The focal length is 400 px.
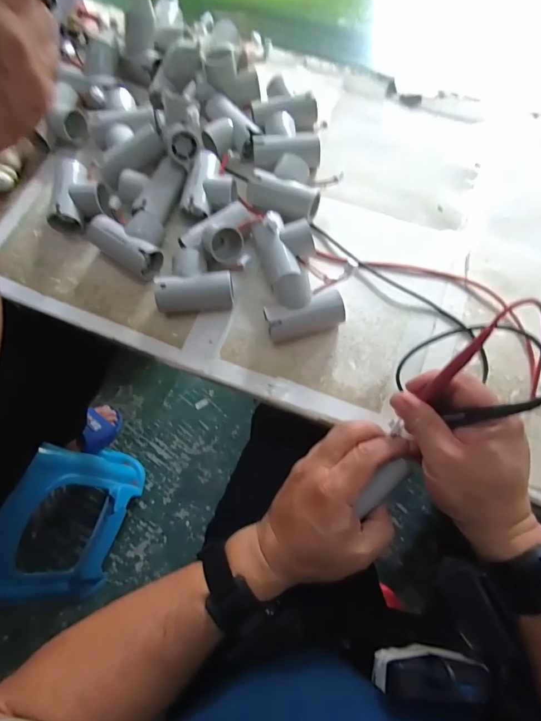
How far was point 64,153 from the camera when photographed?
51.1 centimetres

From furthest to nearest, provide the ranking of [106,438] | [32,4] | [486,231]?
[106,438] → [486,231] → [32,4]

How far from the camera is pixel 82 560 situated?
35.33 inches

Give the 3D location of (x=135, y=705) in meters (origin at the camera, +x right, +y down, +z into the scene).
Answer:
(-0.096, 0.246, 0.276)

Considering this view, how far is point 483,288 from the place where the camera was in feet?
1.349

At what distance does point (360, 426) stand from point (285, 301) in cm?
13.6

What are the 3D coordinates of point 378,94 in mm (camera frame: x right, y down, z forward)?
(135, -328, 519)

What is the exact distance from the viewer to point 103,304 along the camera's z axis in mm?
431

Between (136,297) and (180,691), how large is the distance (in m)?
0.353

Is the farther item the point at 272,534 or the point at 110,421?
the point at 110,421

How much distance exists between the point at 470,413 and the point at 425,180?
0.312 meters

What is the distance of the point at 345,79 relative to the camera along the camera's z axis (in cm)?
53.0

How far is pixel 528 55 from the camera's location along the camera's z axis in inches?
22.88

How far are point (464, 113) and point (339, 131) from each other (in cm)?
15.4

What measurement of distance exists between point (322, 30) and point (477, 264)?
1.390 feet

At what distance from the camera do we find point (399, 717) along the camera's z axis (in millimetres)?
250

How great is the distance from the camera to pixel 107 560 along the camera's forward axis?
1008 millimetres

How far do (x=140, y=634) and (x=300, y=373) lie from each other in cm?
24.9

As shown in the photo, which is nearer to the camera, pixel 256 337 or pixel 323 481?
pixel 323 481

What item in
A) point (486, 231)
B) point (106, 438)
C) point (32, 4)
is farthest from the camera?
point (106, 438)

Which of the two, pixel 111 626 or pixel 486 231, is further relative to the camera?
pixel 486 231

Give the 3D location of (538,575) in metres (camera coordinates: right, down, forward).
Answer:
(0.179, 0.145, 0.259)

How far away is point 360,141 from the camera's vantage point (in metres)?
0.503
